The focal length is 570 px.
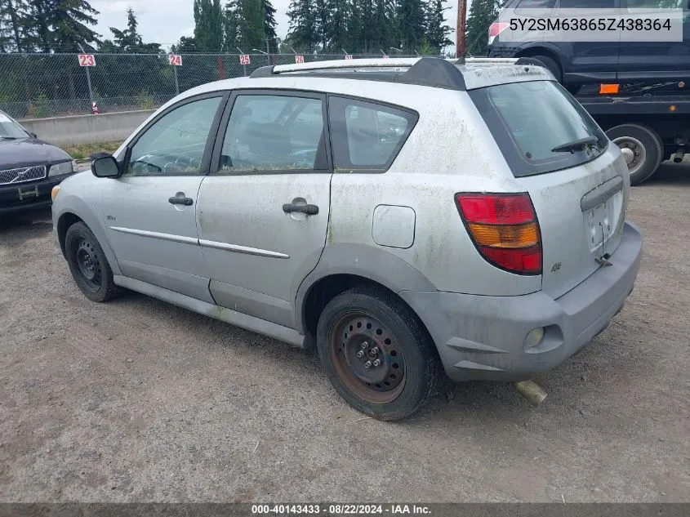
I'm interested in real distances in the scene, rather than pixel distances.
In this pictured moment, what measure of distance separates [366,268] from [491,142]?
0.83 m

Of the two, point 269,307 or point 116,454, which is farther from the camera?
point 269,307

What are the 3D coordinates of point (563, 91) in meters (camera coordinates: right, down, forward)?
(1.34, -1.03, 3.52)

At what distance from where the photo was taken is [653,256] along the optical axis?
5234 mm

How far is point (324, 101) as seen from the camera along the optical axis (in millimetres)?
3129

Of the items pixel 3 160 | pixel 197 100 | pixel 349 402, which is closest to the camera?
pixel 349 402

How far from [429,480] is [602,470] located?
2.62ft

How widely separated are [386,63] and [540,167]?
1052 millimetres

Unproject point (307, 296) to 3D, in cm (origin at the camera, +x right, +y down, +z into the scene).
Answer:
(-21, 21, 321)

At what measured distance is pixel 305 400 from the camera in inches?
131

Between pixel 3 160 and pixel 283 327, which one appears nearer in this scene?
pixel 283 327

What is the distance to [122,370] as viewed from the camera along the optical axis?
3.74 m

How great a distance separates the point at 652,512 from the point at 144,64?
715 inches

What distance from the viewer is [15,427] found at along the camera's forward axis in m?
3.18

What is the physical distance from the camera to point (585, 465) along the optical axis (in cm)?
269

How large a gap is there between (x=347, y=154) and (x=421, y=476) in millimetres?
1632

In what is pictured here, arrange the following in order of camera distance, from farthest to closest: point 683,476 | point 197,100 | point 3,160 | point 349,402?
1. point 3,160
2. point 197,100
3. point 349,402
4. point 683,476

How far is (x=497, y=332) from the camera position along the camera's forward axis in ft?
8.35

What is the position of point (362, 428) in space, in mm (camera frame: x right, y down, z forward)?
(96, 909, 3057)

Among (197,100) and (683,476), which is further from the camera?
(197,100)

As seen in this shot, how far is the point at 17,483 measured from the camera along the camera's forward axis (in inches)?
108

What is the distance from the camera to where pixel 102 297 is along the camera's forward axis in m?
4.78

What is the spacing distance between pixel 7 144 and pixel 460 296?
23.6ft
